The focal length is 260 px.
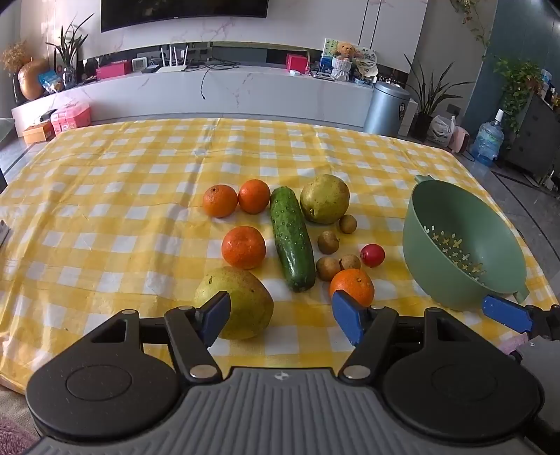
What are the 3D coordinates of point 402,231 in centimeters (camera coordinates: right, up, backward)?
(17.8, 0.4, -35.7)

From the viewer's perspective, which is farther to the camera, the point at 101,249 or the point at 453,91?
the point at 453,91

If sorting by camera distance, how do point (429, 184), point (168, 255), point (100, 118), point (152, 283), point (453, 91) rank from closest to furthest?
point (152, 283), point (168, 255), point (429, 184), point (100, 118), point (453, 91)

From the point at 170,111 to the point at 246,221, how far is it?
159.4 centimetres

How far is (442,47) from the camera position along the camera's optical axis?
1432mm

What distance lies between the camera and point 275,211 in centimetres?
30.9

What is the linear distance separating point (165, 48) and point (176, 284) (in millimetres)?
1907

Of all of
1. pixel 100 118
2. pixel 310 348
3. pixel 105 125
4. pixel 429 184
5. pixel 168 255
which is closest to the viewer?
pixel 310 348

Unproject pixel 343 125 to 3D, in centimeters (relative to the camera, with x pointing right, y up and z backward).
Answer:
(43.4, 75.7, -168.9)

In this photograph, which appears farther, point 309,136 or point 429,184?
point 309,136

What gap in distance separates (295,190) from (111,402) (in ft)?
1.20

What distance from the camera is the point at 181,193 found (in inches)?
13.85

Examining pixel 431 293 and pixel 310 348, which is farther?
pixel 431 293

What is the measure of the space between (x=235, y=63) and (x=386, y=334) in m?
1.95

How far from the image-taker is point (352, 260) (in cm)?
27.4

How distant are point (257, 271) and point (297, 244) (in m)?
0.05

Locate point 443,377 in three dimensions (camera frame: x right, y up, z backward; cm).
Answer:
(4.2, -3.7, -5.1)

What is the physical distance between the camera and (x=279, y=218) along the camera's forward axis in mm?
297

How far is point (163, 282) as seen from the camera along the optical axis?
0.25 meters

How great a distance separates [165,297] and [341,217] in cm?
23.2

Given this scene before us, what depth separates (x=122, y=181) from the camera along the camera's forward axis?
1.174 feet

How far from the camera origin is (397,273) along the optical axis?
0.983ft

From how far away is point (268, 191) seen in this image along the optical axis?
1.090 ft
